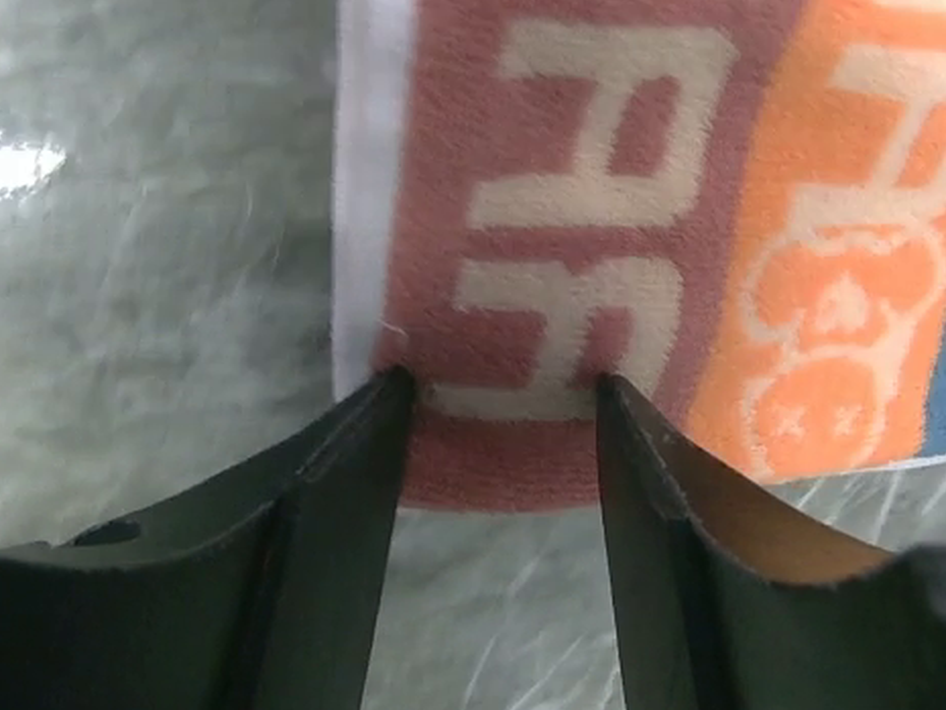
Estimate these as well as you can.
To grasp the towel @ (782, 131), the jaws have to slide right.
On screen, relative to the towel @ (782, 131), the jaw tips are lower.
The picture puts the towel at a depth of 142 mm.
